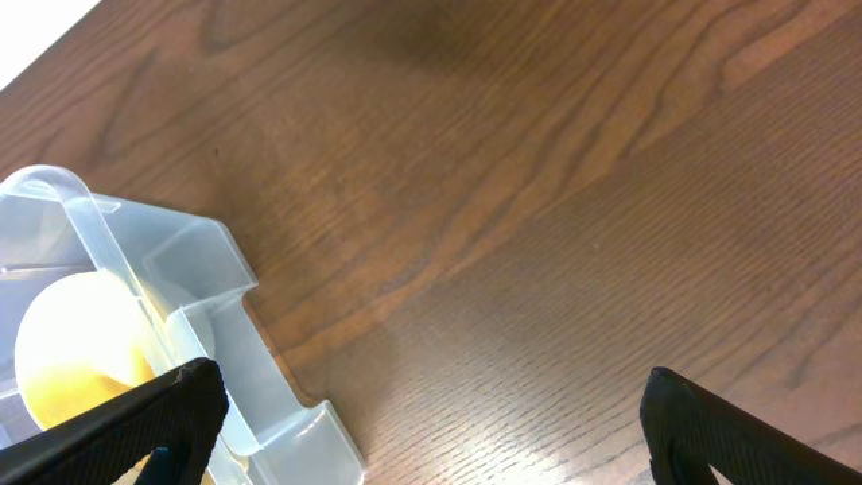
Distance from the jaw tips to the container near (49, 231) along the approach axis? 6.2 in from the fingertips.
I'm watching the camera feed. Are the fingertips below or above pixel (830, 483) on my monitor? The fingertips appear above pixel (830, 483) in the 2D image.
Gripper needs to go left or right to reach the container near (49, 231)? Left, judging by the image.
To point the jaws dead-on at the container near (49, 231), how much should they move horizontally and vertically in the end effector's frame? It's 8.7 in left and 1.1 in down.
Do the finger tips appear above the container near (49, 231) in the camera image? No.
